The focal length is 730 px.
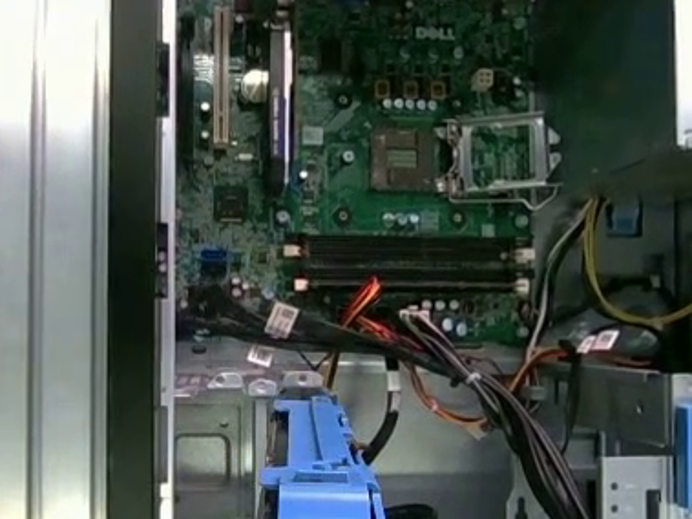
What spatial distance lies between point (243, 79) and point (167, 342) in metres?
0.217

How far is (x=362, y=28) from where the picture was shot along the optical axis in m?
0.481

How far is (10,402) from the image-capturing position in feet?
1.424

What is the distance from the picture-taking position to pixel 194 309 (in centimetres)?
42.1

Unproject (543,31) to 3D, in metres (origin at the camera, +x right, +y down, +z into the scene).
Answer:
(0.127, -0.147, 0.495)

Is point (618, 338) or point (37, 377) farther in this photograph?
point (37, 377)

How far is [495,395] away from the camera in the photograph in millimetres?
408

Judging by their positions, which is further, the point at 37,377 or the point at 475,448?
the point at 475,448

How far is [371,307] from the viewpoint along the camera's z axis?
0.444 meters

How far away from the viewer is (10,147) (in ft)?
1.475

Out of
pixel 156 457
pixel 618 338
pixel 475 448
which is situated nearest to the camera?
pixel 156 457

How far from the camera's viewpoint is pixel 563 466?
38.6 centimetres

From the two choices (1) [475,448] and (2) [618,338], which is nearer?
(2) [618,338]

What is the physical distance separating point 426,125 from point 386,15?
76 mm

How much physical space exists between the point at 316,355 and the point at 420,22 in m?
0.231

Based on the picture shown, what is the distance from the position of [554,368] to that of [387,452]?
0.391 ft

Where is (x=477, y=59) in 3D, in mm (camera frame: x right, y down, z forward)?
(85, -130, 493)

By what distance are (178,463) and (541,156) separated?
299 mm

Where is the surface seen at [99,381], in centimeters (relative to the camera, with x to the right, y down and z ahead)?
(-15.7, 7.7, 44.5)

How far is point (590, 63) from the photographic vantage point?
43.7 centimetres

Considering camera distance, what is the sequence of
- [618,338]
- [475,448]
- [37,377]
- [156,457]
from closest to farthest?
[156,457], [618,338], [37,377], [475,448]

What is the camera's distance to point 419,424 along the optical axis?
48.2cm

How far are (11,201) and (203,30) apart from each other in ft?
0.534
